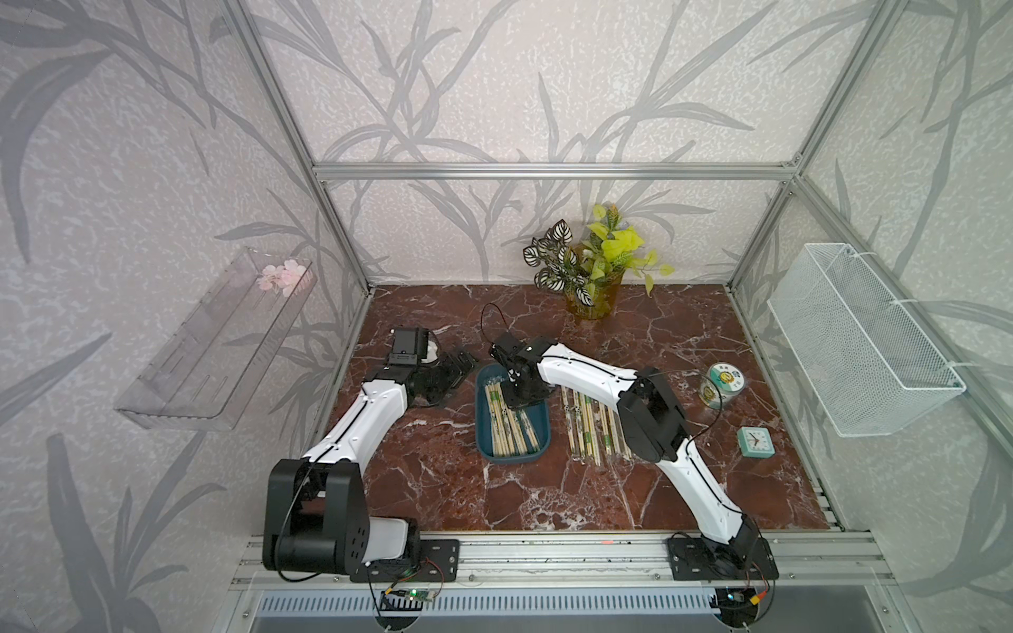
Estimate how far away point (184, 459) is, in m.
0.64
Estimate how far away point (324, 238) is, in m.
1.05
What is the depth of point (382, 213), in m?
1.07
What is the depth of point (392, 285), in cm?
124.9
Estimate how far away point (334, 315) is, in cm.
110.7
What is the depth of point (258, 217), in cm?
80.5
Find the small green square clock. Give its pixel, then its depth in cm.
(753, 442), 88.2 cm
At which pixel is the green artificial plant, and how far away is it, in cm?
(608, 249), 97.9 cm
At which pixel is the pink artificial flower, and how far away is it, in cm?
(284, 279), 77.7 cm
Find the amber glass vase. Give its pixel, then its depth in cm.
(602, 294), 118.4 cm
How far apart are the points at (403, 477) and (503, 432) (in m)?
0.24
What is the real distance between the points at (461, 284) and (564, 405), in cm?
51.9
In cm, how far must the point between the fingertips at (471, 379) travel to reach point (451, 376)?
10.1
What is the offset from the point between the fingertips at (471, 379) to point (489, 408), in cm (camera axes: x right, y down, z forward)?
3.4, 8.1, 6.8
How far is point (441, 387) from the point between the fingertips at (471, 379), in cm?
11.8
